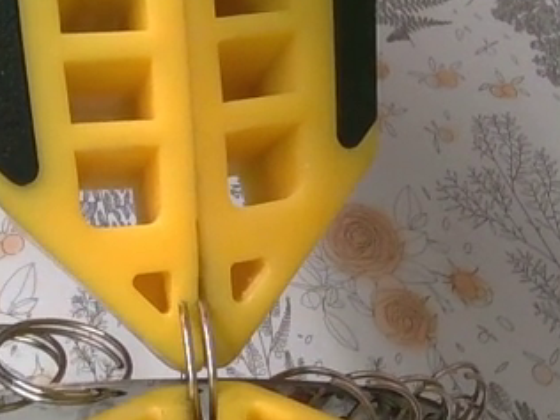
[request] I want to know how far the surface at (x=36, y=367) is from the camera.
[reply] 11.2 inches.
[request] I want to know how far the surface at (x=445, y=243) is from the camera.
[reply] 14.0 inches.
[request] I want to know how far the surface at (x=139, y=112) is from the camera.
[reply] 3.6 inches.
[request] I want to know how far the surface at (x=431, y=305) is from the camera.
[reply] 13.3 inches.
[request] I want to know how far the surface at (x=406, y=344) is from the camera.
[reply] 12.8 inches.
